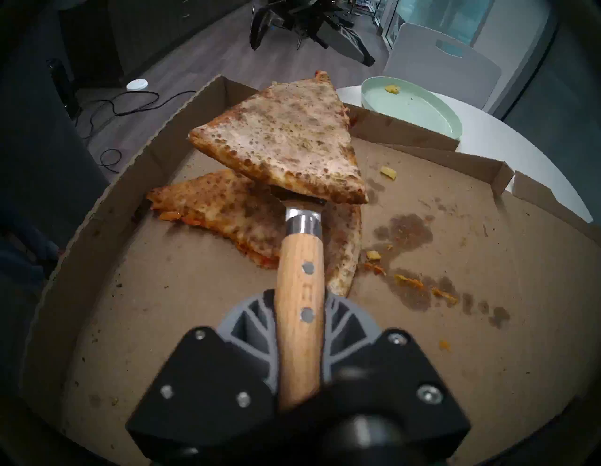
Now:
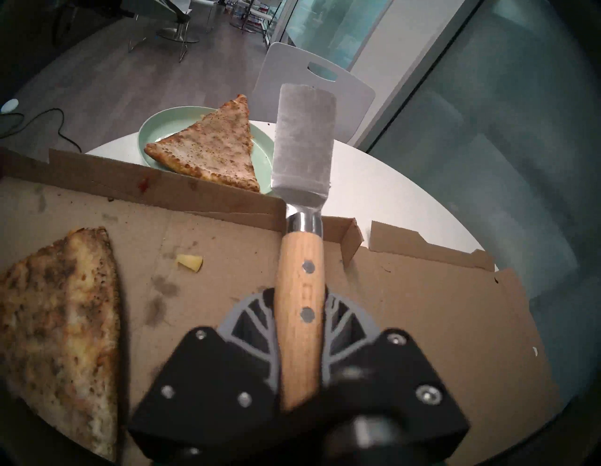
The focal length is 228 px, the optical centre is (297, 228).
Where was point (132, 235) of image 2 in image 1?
hidden
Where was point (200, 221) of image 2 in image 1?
[387, 151]
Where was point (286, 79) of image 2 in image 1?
[416, 55]
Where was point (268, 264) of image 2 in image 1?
[439, 185]
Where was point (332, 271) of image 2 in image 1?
[487, 201]
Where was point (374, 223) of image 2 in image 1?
[517, 172]
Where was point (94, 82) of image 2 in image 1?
[223, 69]
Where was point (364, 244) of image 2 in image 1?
[508, 189]
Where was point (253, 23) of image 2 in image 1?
[360, 6]
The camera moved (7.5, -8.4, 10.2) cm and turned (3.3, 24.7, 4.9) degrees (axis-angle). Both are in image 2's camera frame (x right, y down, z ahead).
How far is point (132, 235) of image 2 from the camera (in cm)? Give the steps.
Same point in image 1: hidden, so can't triangulate
Estimated depth ≈ 18.7 cm
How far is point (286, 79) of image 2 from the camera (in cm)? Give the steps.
Same point in image 1: (416, 55)
Lens distortion: too large to triangulate
Estimated depth ≈ 78.2 cm
